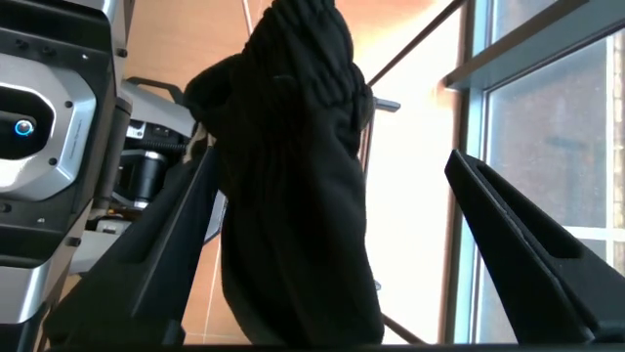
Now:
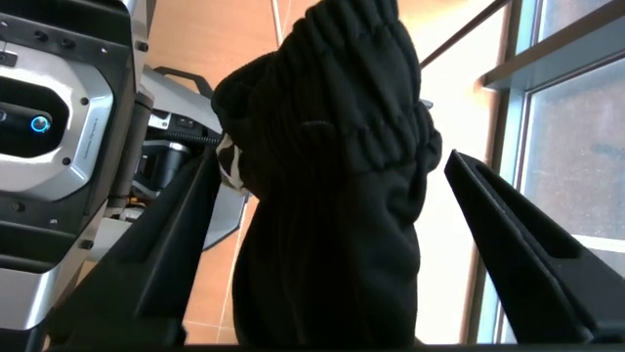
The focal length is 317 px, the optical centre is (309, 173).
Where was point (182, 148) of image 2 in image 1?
[158, 156]
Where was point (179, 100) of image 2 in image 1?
[153, 109]
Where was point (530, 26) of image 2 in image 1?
[484, 31]
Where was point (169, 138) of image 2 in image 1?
[145, 147]
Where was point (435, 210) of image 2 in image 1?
[408, 206]
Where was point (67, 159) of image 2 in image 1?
[54, 160]
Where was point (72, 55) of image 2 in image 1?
[54, 61]
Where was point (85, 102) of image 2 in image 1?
[69, 105]
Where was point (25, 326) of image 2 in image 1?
[18, 319]
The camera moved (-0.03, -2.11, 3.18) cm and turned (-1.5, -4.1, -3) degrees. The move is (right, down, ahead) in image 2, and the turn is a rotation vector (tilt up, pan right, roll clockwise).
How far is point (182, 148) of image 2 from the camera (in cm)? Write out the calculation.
Match in image 1: (158, 156)
Lens distortion: small
Without the rotation = (158, 156) rotated by (1.5, 4.1, 3) degrees = (186, 141)
Disparity in y = 141 − 148 = -7 px, too small to triangulate
Depth by eye ≈ 94.3 cm
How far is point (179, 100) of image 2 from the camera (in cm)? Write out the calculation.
Match in image 1: (153, 109)
Lens distortion: small
Without the rotation = (153, 109) rotated by (1.5, 4.1, 3) degrees = (183, 95)
Disparity in y = 95 − 100 = -5 px, too small to triangulate
Depth by eye ≈ 90.7 cm
